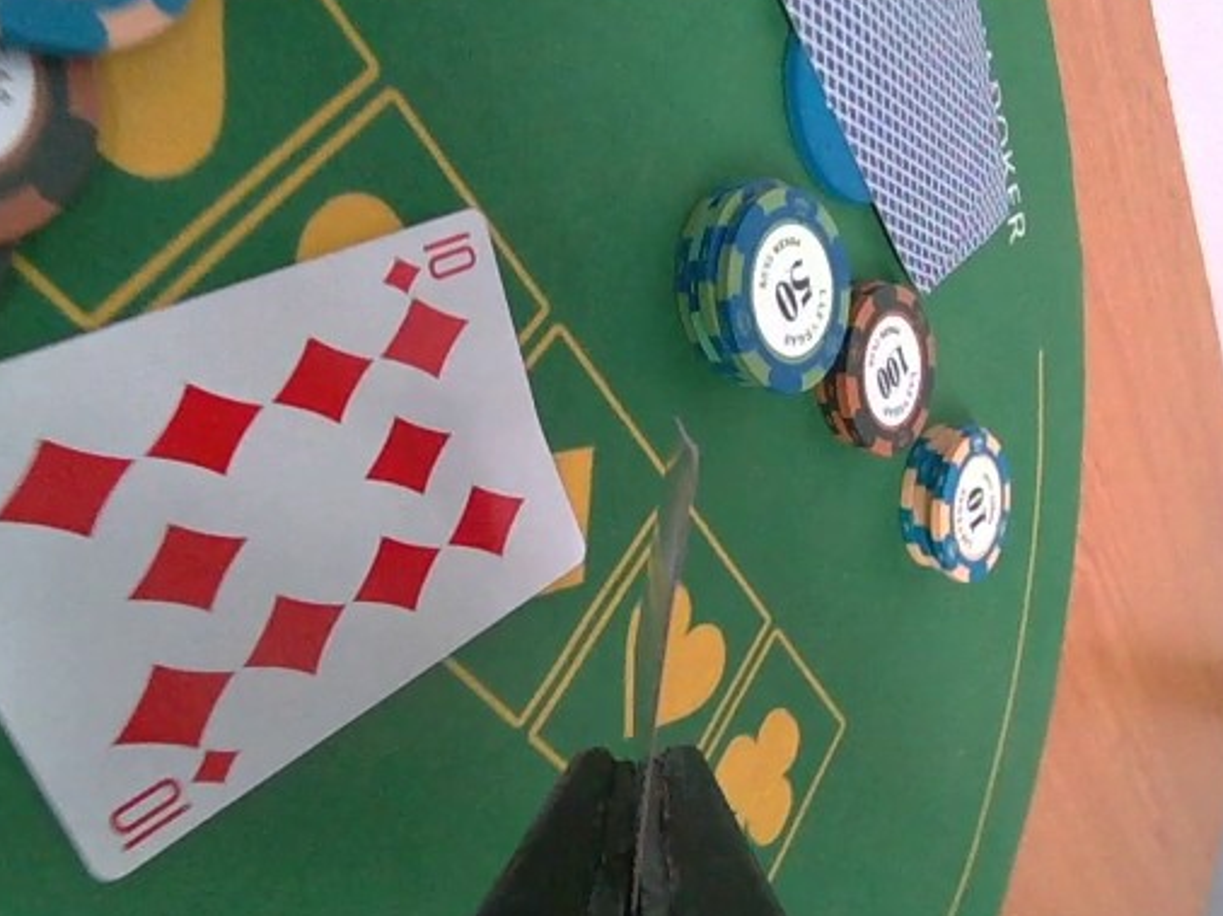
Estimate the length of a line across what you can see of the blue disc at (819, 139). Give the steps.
Physical span: about 3.4 cm
Opposite edges: (784, 60), (846, 201)
Span in pixels = sqrt((846 - 784)^2 + (201 - 60)^2) = 154 px
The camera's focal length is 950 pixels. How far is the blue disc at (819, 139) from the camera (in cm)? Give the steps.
Distance from the camera = focal length * physical span / span in pixels = 950 * 3.4 / 154 = 21.0 cm
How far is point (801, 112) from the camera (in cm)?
20.1
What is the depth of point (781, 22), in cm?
19.9
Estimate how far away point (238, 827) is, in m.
0.128
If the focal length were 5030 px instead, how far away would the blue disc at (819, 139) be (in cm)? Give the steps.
Distance from the camera = focal length * physical span / span in pixels = 5030 * 3.4 / 154 = 111.1 cm
